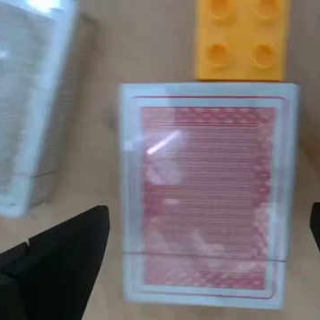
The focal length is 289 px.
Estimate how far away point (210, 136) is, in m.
0.110
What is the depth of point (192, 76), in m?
0.125
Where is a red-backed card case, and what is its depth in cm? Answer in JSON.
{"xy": [204, 192], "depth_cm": 11.4}
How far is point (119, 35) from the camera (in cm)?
12.5
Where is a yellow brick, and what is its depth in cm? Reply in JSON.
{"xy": [240, 40], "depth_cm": 10.2}
